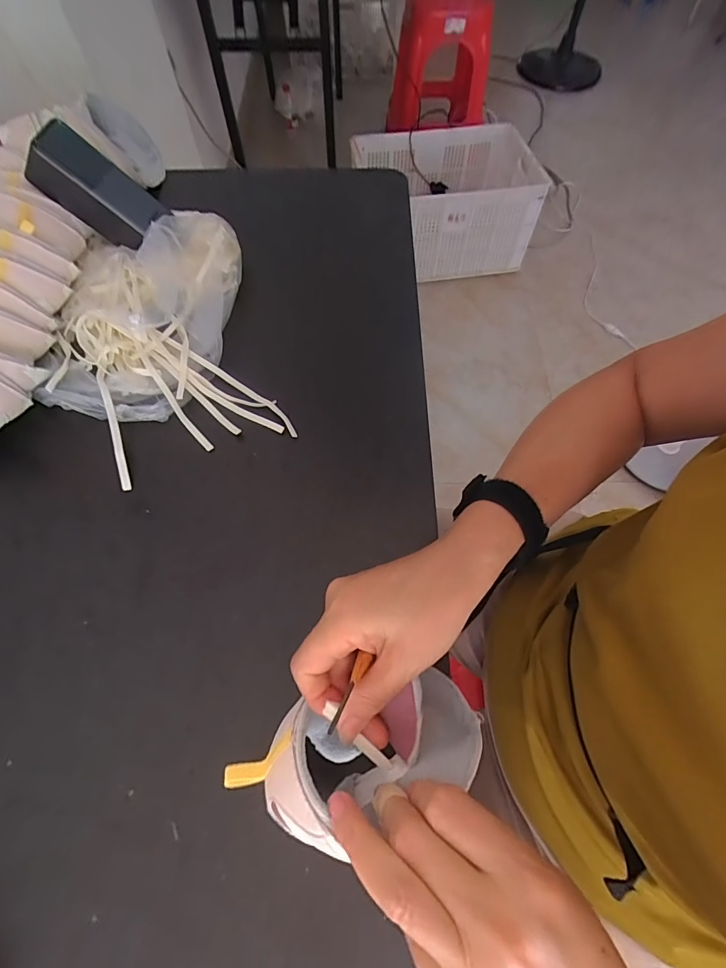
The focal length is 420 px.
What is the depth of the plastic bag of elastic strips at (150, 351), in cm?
42.4
